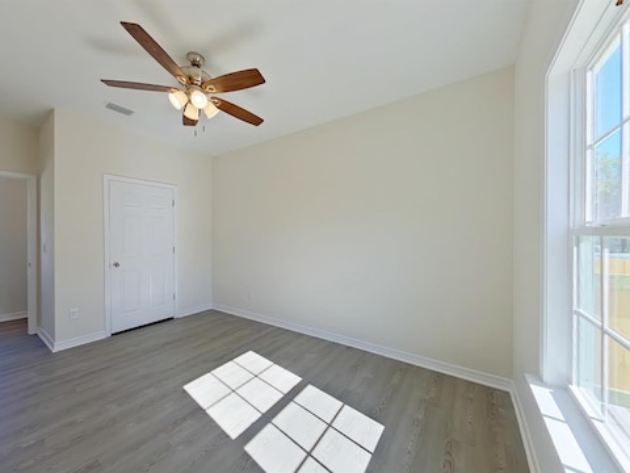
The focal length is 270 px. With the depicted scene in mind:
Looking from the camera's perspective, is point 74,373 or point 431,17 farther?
point 74,373

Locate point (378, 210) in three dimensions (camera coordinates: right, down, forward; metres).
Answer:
(0.65, -0.27, 2.89)

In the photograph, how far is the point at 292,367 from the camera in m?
2.60

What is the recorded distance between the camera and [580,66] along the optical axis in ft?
4.47

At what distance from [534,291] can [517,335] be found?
617 mm

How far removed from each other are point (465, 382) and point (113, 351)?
3468 millimetres

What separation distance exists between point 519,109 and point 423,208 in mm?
991

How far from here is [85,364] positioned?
8.37ft

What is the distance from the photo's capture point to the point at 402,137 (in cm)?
275

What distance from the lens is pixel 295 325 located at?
3559 mm

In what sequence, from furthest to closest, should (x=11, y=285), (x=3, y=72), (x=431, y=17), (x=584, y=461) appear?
1. (x=11, y=285)
2. (x=3, y=72)
3. (x=431, y=17)
4. (x=584, y=461)

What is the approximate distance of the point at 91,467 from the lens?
1.44m

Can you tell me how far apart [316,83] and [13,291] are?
17.1 ft

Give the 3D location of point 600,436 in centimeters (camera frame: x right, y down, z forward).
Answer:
(109, 77, 111)

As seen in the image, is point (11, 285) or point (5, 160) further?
point (11, 285)

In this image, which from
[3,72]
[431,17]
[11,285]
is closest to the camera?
[431,17]

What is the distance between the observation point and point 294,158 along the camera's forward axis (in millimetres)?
3551

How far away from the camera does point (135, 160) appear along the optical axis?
3.52 metres

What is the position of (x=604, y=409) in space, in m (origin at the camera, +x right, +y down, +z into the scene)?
(1.17, 0.70, 1.18)

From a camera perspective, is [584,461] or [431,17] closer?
[584,461]

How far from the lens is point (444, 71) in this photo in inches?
92.5

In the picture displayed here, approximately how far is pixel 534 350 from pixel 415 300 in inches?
42.6

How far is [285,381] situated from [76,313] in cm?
256
